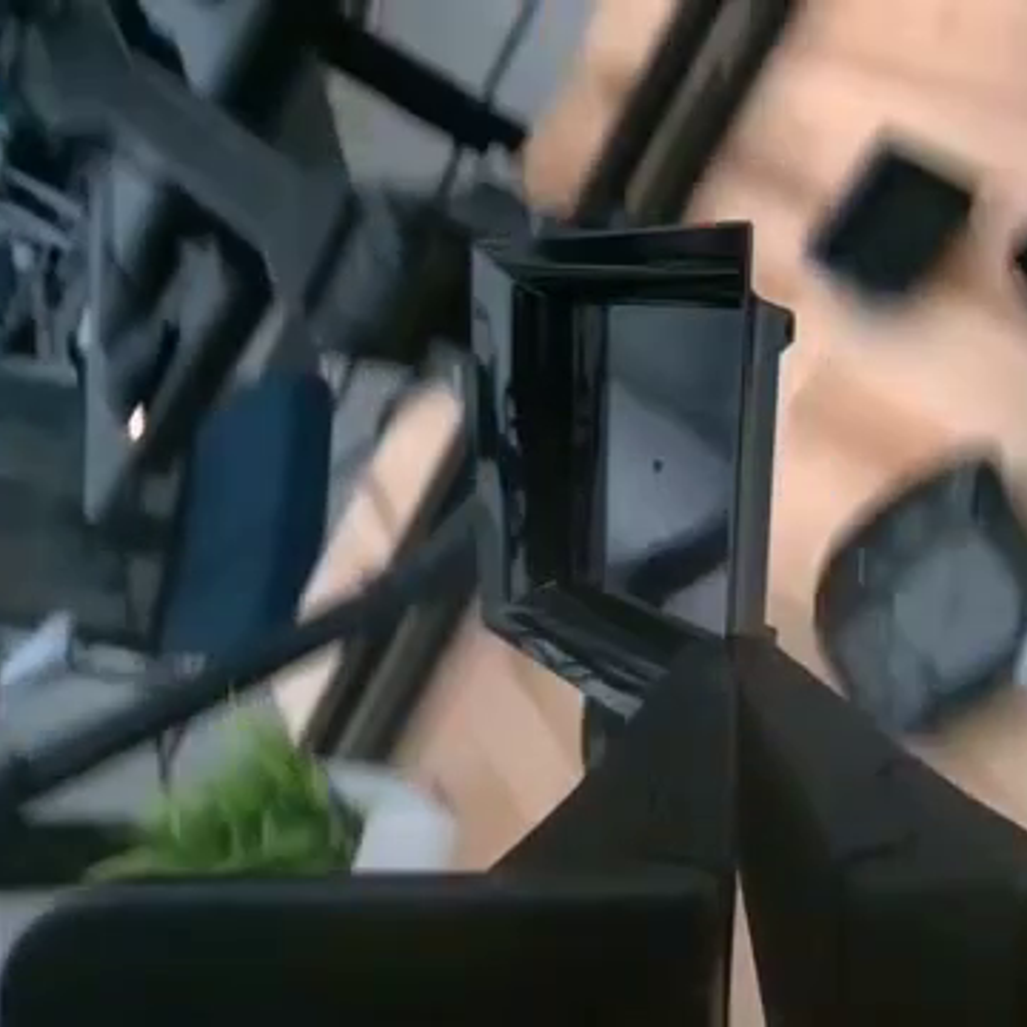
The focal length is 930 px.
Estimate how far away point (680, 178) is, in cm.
48.1
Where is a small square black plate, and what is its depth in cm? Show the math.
Location: (897, 218)
Endpoints: (850, 283), (932, 169)
Apparent size = sqrt((932 - 850)**2 + (283 - 169)**2) = 140 px
Real size ~ 5.4 cm
Depth = focal length * real size / apparent size = 930 * 5.4 / 140 = 35.9 cm
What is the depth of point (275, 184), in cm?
44.7
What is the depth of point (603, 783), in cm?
6.9
